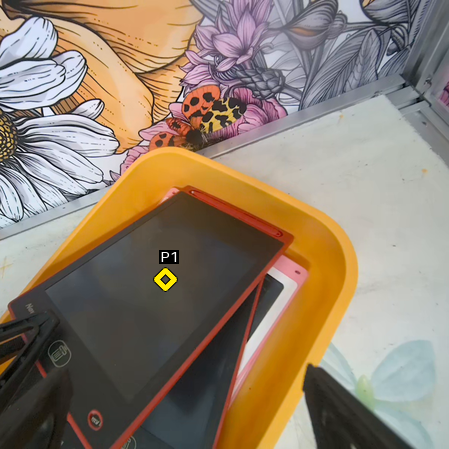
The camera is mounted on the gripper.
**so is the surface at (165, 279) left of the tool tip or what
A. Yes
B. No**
A.

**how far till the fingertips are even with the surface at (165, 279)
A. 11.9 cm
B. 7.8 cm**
A.

